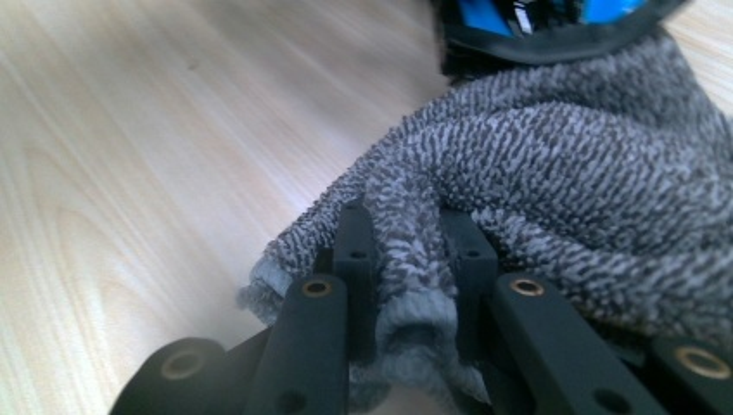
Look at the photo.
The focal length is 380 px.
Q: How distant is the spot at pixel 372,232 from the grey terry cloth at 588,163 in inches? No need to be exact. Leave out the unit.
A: 2
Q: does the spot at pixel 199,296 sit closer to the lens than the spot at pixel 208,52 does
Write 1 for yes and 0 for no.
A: 1
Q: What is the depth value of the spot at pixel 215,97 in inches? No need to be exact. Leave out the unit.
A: 6
